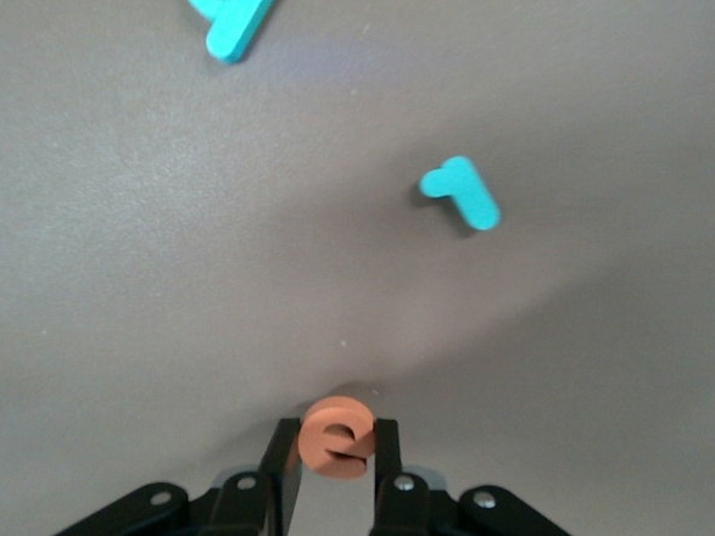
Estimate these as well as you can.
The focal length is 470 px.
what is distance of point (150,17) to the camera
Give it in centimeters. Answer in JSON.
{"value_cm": 14.8}
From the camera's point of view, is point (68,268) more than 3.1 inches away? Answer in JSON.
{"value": true}
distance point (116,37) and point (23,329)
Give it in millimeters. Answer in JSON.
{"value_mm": 104}
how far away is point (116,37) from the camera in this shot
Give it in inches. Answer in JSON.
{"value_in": 5.9}
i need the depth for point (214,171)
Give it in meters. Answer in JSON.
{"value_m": 0.156}
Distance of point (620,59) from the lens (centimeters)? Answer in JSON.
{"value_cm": 14.9}
